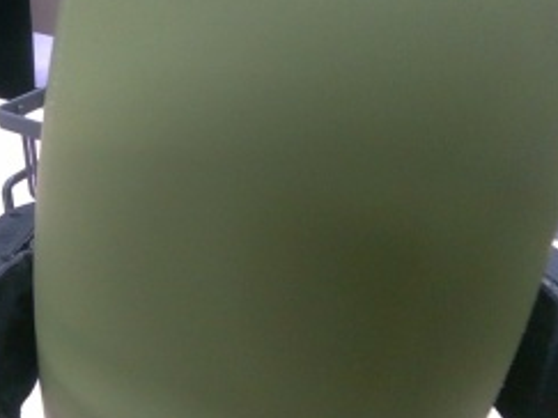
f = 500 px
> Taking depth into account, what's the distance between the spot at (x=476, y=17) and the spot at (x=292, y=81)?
About 18 mm.
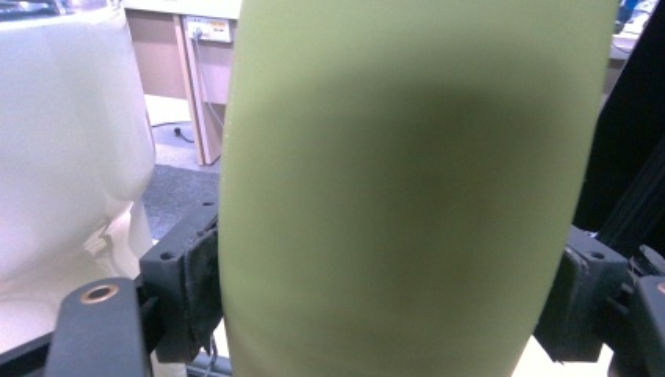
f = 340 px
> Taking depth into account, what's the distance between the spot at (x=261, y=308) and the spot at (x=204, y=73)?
About 1574 mm.
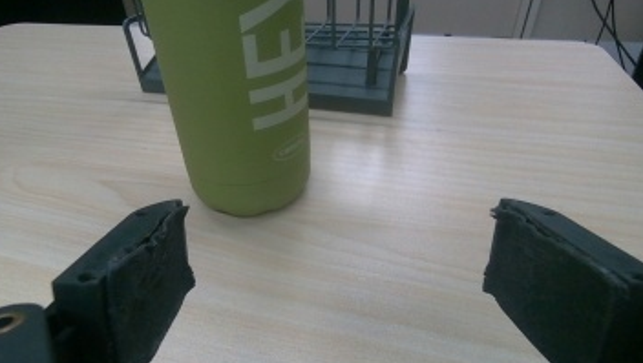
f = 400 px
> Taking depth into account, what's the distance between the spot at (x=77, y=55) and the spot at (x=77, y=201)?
About 309 mm.
